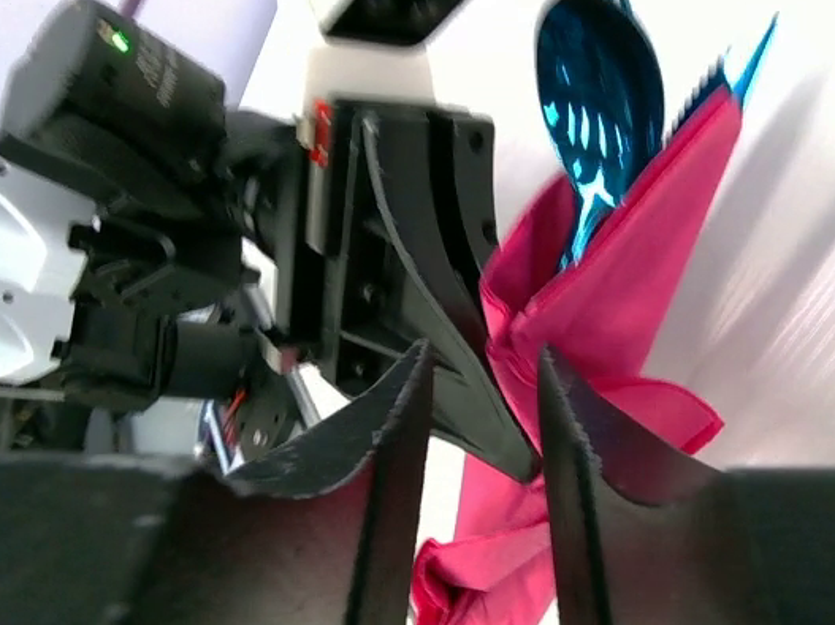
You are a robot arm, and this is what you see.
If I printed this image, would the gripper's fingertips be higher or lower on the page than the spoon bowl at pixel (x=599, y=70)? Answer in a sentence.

The gripper's fingertips are lower in the image.

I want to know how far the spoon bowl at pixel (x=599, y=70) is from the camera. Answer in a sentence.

Relative to the camera, the spoon bowl at pixel (x=599, y=70) sits at a depth of 14.1cm.

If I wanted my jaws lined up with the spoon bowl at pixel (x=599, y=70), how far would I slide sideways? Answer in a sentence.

The arm's lateral step to align the jaws with the spoon bowl at pixel (x=599, y=70) is 2.6cm right.

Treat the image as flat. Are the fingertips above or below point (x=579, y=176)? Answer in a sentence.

In the image, the fingertips are below point (x=579, y=176).

